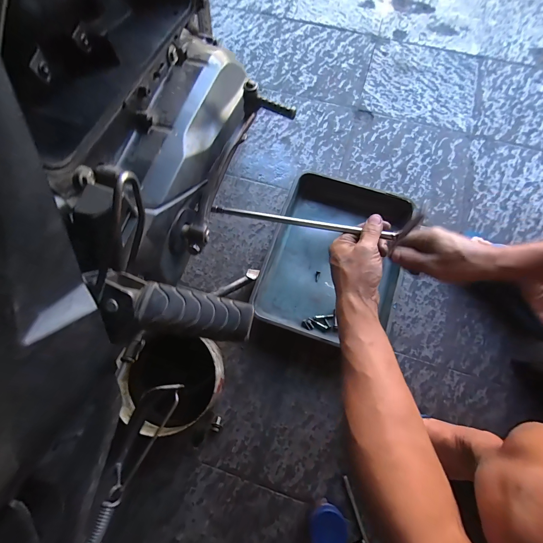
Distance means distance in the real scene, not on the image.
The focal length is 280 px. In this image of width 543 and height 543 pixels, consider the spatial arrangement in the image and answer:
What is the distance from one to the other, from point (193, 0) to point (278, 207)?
0.40m

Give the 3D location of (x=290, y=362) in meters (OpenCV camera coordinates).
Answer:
(0.037, 0.181, 0.555)

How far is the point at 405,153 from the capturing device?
699mm

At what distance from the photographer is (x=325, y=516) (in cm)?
45.5

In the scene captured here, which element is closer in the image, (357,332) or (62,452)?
(62,452)

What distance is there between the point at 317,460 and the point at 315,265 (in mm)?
370

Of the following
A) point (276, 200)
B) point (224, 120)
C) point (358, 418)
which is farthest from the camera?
point (276, 200)

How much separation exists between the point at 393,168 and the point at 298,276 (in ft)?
1.20

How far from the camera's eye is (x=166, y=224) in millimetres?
290

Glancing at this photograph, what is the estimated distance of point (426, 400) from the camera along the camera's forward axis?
535 millimetres

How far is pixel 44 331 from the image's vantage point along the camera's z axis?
0.482 feet

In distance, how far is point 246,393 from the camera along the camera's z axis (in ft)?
1.78

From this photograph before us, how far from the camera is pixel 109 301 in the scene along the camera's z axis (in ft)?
0.63

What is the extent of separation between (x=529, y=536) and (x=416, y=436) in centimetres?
11.5

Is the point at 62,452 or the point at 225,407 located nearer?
the point at 62,452

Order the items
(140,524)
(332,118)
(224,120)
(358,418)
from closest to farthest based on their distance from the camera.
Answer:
1. (358,418)
2. (224,120)
3. (140,524)
4. (332,118)

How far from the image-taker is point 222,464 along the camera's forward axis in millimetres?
507

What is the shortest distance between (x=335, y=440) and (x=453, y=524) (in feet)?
0.95

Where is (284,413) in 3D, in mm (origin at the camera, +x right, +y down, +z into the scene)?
(24, 269, 531)

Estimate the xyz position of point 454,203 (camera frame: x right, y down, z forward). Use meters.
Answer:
(0.428, -0.160, 0.654)

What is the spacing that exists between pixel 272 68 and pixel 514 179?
27.46 inches

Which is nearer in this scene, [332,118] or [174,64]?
[174,64]

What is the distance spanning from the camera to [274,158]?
705mm
